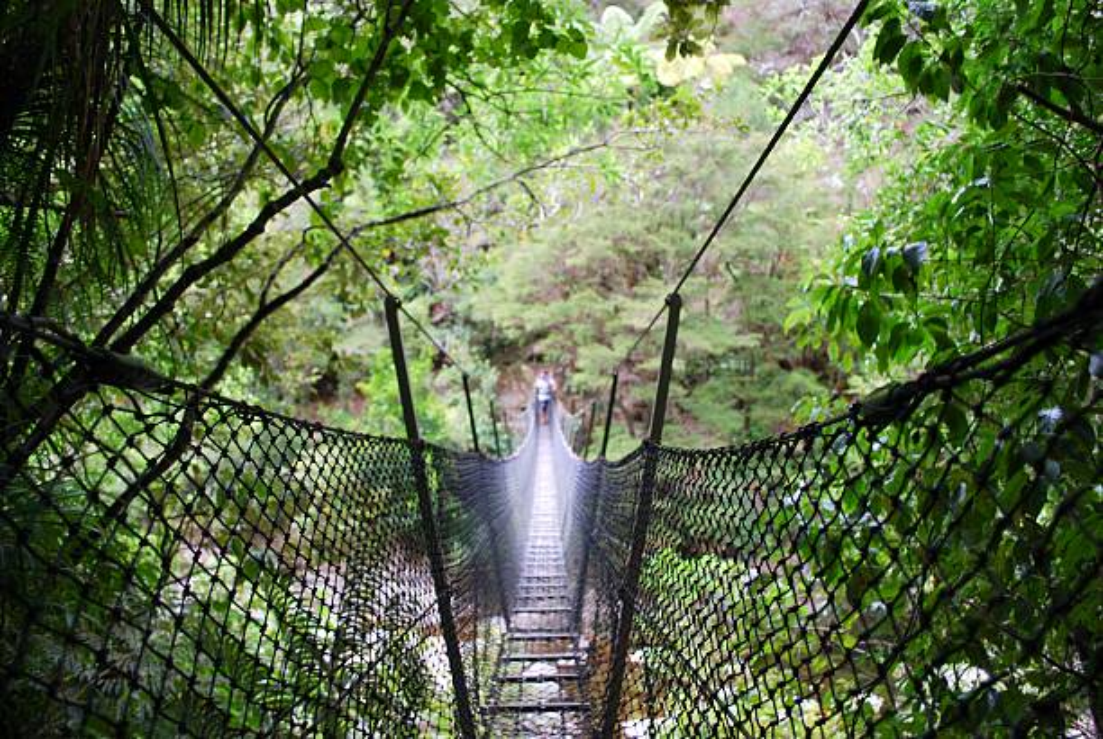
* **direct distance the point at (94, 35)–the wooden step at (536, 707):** 9.7ft
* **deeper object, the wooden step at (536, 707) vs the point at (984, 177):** the wooden step at (536, 707)
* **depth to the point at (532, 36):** 14.0ft
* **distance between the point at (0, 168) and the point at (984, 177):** 8.6ft
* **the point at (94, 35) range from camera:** 9.5ft
